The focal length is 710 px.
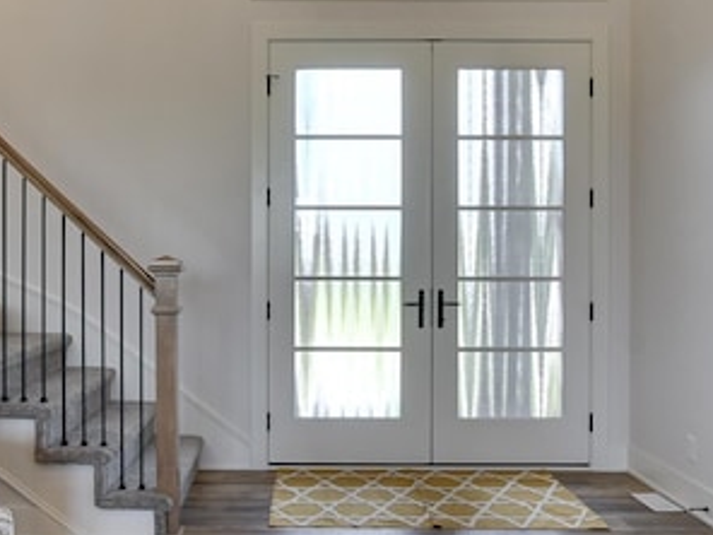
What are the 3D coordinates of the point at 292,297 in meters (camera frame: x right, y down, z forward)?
(-0.38, 0.17, 4.04)

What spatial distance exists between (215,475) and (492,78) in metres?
2.72

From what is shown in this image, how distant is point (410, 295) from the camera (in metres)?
4.10

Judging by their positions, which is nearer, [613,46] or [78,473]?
[78,473]

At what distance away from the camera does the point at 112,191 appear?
3929 millimetres

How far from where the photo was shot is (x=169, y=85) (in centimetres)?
395

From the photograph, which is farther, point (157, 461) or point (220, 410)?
point (220, 410)

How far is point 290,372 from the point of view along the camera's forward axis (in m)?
4.04

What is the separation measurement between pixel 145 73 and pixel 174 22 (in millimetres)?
328

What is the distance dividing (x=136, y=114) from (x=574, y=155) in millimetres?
2506

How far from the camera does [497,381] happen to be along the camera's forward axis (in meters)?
4.15

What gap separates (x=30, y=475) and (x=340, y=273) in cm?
193

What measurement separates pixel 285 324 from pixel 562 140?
1.90m

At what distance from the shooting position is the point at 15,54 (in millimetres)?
3865

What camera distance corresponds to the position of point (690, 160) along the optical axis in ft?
11.9

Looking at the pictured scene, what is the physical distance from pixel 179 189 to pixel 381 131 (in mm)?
1198

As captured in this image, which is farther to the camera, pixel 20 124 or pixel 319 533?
pixel 20 124

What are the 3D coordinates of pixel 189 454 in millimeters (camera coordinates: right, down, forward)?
(-883, 976, 3653)

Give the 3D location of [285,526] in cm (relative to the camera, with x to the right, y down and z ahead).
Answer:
(-33, 117, 320)

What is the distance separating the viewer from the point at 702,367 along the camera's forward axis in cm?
352

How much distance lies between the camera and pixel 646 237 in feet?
13.3
